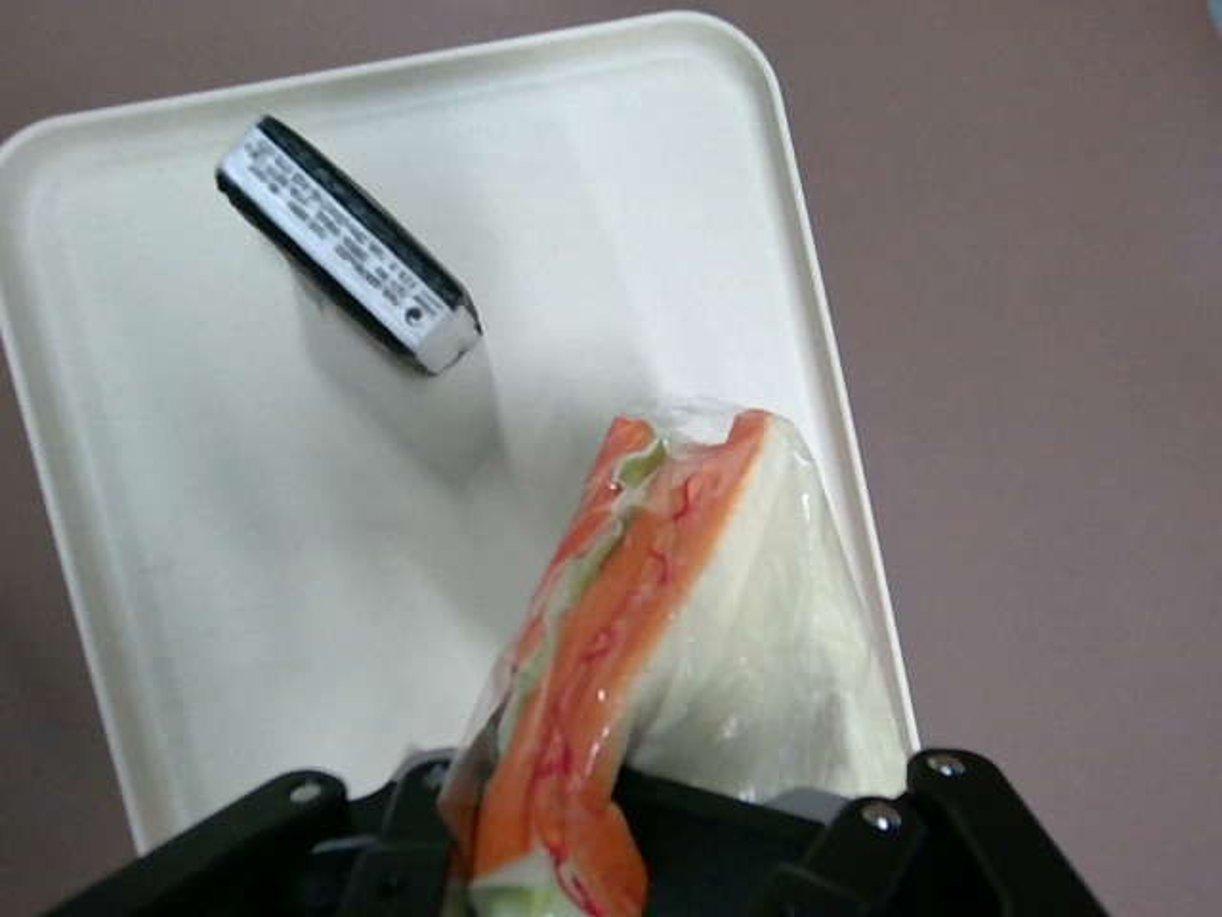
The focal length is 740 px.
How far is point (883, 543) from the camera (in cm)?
27.5
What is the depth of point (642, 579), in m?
0.127
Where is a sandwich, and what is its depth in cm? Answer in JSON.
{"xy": [711, 606], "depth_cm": 13.2}
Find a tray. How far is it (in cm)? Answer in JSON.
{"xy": [210, 574], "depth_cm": 24.8}
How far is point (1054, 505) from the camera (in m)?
0.283
